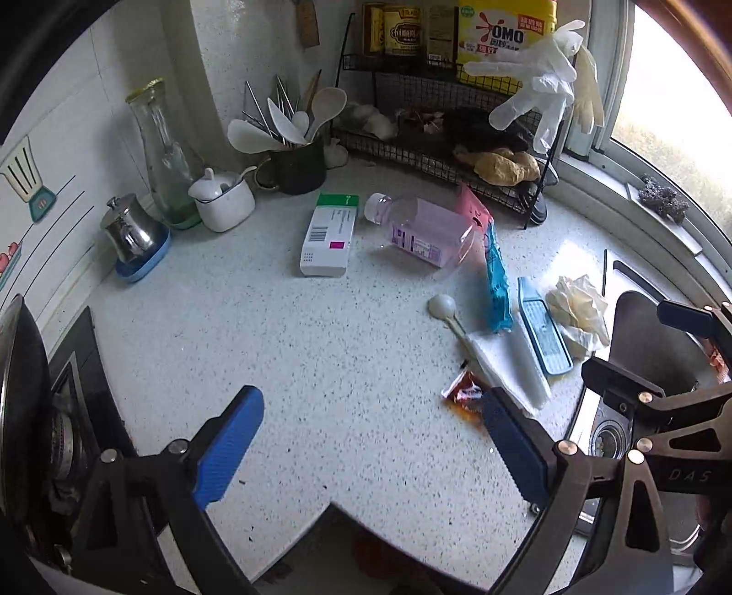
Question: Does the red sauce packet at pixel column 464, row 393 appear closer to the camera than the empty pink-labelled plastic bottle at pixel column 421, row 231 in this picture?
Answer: yes

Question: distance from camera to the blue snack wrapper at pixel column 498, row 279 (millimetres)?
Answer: Around 253 millimetres.

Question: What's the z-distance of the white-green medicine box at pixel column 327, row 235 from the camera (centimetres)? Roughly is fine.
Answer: 32 centimetres.

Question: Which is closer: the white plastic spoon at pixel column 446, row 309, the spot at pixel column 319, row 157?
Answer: The white plastic spoon at pixel column 446, row 309 sits closer.

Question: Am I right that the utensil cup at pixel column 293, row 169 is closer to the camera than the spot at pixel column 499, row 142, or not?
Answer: no

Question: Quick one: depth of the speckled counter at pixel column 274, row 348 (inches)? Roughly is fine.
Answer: Close to 10 inches.

